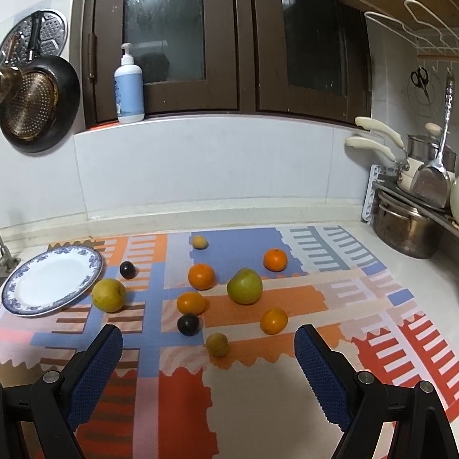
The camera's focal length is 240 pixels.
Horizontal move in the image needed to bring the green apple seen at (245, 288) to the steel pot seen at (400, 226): right.
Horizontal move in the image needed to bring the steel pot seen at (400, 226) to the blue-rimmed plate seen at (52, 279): left.
